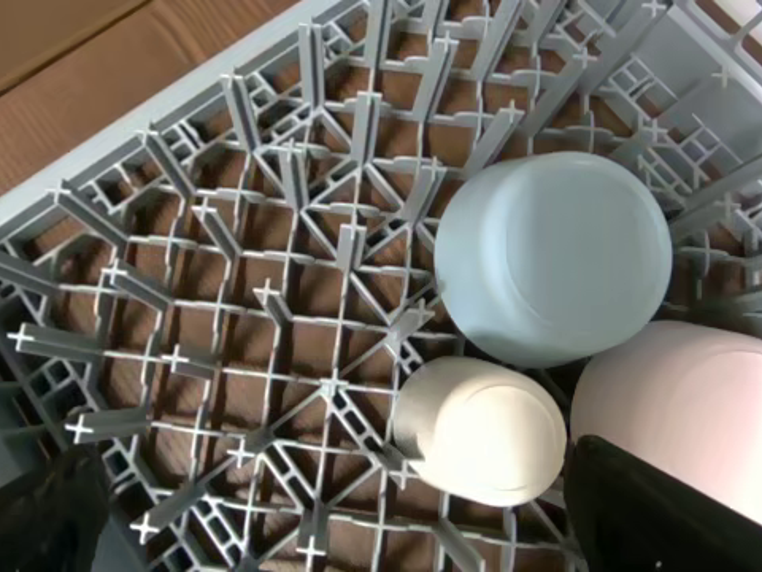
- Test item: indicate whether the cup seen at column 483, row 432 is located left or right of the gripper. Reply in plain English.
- To grasp the cup seen at column 483, row 432, the jaws have to slide right.
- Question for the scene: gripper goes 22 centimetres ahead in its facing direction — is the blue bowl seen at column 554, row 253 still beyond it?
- no
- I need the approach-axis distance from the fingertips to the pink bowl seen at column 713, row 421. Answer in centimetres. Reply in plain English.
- The approach depth from the fingertips to the pink bowl seen at column 713, row 421 is about 11.3 centimetres.
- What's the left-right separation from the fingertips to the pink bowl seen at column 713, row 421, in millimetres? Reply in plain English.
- The lateral move that lines the hand up with the pink bowl seen at column 713, row 421 is 178 millimetres to the right.
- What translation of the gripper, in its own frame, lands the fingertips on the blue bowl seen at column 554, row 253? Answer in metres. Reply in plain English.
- In the gripper frame, the offset from the fingertips to the blue bowl seen at column 554, row 253 is 0.110 metres to the right, 0.022 metres down and 0.159 metres forward.
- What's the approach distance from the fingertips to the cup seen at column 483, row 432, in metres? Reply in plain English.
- The approach depth from the fingertips to the cup seen at column 483, row 432 is about 0.102 metres.
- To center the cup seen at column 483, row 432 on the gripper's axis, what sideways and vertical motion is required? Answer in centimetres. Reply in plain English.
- To center the cup seen at column 483, row 432 on the tool axis, the gripper moves 6.8 centimetres to the right and 8.3 centimetres down.
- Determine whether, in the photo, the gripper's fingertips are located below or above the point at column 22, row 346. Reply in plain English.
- The gripper's fingertips appear below the point at column 22, row 346 in the photo.
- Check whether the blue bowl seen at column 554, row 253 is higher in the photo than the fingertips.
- Yes.
